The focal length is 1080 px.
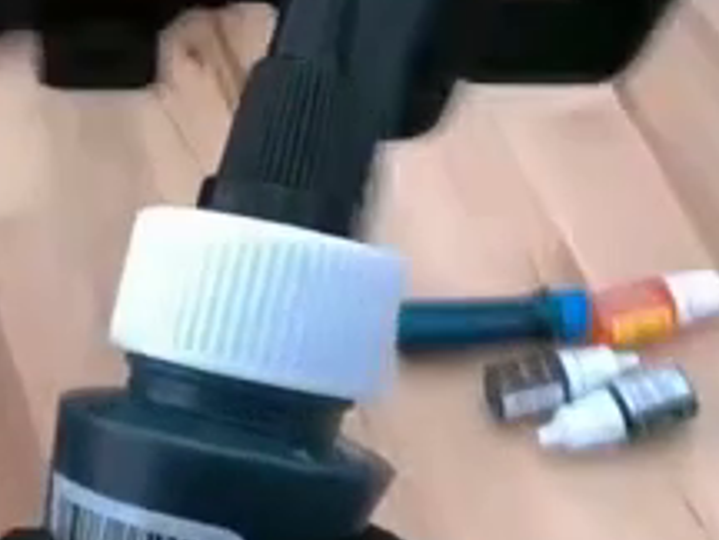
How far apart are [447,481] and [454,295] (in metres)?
0.077

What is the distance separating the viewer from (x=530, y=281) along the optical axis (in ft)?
1.391

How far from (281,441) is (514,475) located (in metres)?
0.295

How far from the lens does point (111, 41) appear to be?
0.188 meters

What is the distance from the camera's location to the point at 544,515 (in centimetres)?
36.9

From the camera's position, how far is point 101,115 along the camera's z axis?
50.1 cm

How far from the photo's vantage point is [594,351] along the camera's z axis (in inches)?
15.26

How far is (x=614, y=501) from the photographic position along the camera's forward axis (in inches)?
14.58

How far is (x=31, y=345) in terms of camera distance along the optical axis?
1.403 ft

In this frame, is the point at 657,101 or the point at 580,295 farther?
the point at 657,101

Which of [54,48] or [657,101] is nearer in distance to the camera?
[54,48]

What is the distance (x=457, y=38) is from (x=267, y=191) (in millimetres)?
75

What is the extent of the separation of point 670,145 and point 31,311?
258 millimetres

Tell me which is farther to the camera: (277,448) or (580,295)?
(580,295)

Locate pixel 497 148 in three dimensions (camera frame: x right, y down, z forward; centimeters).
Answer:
(5.2, -4.7, 46.4)

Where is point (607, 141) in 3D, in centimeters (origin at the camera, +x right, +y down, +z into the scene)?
(9.2, -4.8, 46.1)

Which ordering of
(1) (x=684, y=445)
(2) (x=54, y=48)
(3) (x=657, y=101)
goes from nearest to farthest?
1. (2) (x=54, y=48)
2. (1) (x=684, y=445)
3. (3) (x=657, y=101)

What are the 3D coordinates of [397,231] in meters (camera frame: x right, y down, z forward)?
(0.013, -0.014, 0.444)

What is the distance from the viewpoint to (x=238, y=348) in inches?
3.66

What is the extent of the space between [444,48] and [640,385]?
0.234m

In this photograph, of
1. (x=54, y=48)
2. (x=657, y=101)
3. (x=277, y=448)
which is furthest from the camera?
(x=657, y=101)

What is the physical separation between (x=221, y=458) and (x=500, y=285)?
0.341 metres

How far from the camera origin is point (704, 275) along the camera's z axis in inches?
15.89
